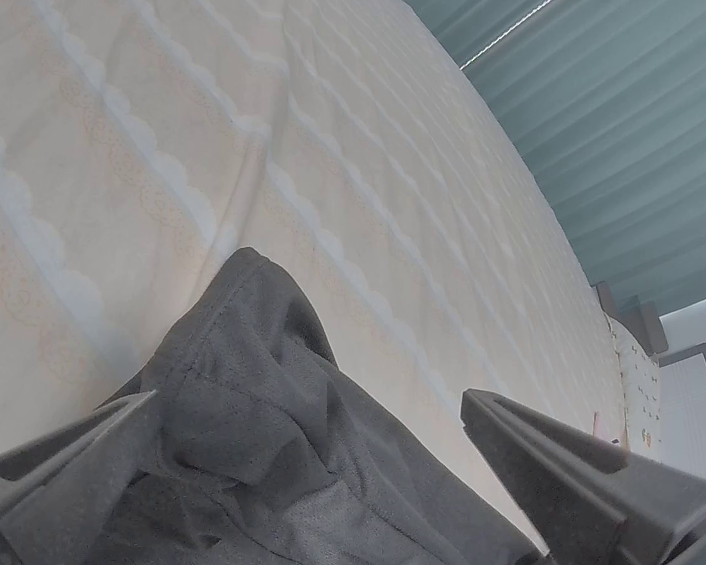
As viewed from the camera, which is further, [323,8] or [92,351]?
[323,8]

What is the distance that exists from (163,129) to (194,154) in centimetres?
2.4

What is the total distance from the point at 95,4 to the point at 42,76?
9.4 centimetres

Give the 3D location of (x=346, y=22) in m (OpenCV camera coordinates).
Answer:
(0.000, -0.411, 0.426)

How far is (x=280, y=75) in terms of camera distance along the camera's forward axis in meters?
0.24

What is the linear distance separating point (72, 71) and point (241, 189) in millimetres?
128

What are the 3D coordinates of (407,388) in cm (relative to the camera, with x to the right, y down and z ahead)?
(4.1, 7.8, 23.8)

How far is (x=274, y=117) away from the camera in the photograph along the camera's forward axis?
22.3 centimetres

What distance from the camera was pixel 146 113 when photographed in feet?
0.50

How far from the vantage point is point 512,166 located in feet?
2.79

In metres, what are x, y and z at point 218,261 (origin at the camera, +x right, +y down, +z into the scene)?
(-0.068, -0.010, 0.158)

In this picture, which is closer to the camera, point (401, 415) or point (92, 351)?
point (92, 351)

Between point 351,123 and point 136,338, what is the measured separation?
0.28 m

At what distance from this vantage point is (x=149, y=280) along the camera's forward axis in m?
0.13

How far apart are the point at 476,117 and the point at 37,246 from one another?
35.16 inches

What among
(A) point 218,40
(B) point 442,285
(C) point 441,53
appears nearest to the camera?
(A) point 218,40

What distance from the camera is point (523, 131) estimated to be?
4.234 feet

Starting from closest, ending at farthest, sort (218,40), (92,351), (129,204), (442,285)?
1. (92,351)
2. (129,204)
3. (218,40)
4. (442,285)

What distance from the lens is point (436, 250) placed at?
0.33m

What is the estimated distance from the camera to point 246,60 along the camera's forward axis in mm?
230

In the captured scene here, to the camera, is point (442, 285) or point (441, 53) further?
point (441, 53)

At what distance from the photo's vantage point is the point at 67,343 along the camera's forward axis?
101mm

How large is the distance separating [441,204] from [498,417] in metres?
0.33
